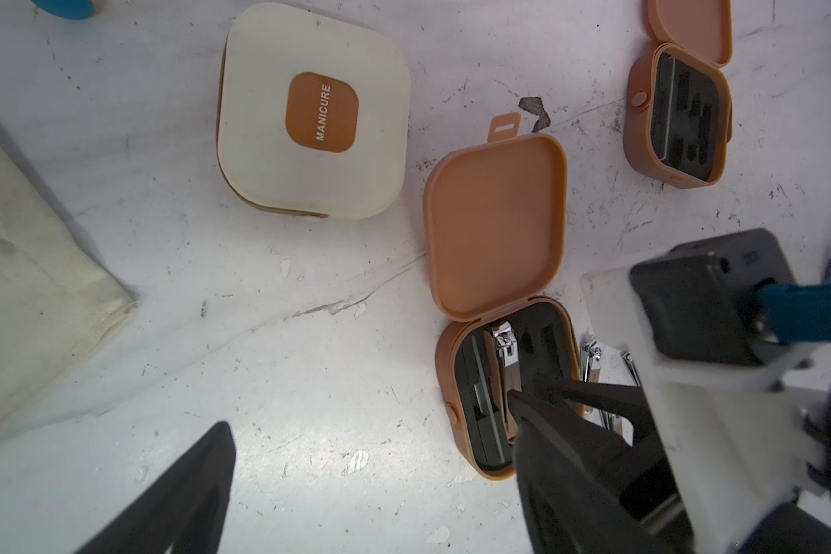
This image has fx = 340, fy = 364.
> How wide should I open the fingers to get around the shut cream case? In inches, please.
4.2
> Quick one: depth of the shut cream case? In inches, please.
7.5
